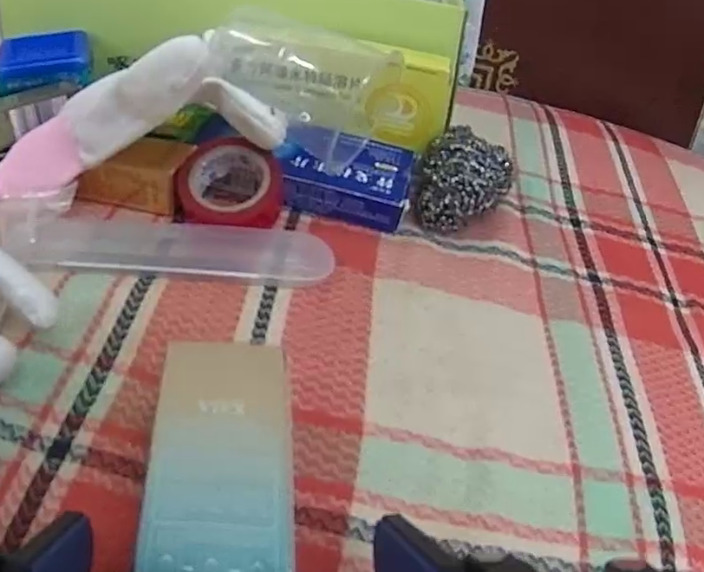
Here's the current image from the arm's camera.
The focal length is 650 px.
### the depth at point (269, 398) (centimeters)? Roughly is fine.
about 19 cm

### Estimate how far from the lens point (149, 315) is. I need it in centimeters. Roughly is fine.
about 24 cm

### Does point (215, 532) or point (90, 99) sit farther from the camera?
point (90, 99)

